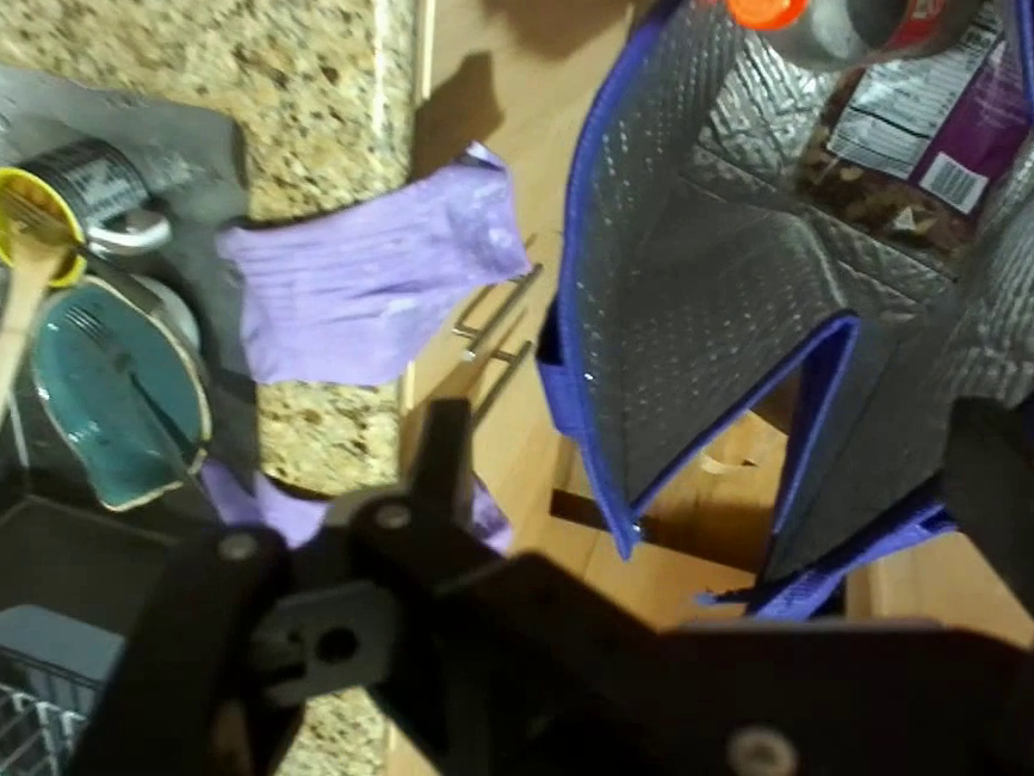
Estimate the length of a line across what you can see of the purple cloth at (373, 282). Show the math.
True span ~ 18.5 cm
Endpoints: (241, 328), (518, 232)
Apparent span = sqrt((518 - 241)**2 + (328 - 232)**2) = 293 px
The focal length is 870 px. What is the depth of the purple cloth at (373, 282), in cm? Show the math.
Distance from the camera = focal length * true span / apparent span = 870 * 18.5 / 293 = 54.9 cm
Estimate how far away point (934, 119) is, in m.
0.538
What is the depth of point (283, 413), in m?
0.582
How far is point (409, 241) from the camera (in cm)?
50.9
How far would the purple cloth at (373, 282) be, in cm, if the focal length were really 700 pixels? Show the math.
Distance from the camera = focal length * true span / apparent span = 700 * 18.5 / 293 = 44.2 cm
